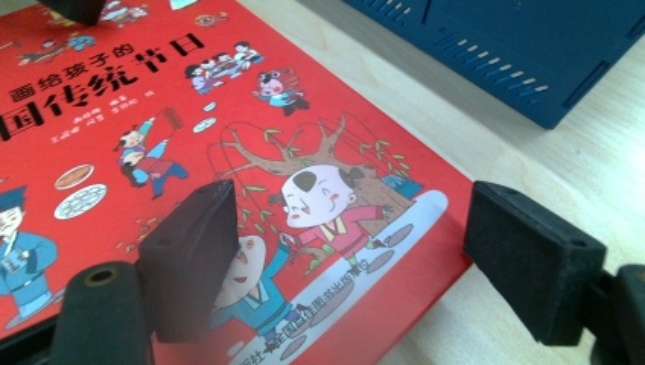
Operator: Say the depth of the spot at (x=431, y=143). Give it in m. Digits only.
Robot: 0.168
Operator: Say the depth of the cover located at (x=152, y=99). Give it in m. Digits only.
Robot: 0.145
Operator: Say the depth of the spot at (x=604, y=88). Give it in m. Digits only.
Robot: 0.186
Operator: Say the depth of the spot at (x=216, y=349). Give it in m. Digits only.
Robot: 0.082
Operator: Say the depth of the spot at (x=26, y=137). Give it in m. Digits only.
Robot: 0.124
Operator: Say the depth of the spot at (x=438, y=38). Give it in m. Digits only.
Robot: 0.184
Operator: Distance of the cover located at (x=152, y=99) relative to the spot at (x=122, y=177)? Give it in m. Digits only.
Robot: 0.048
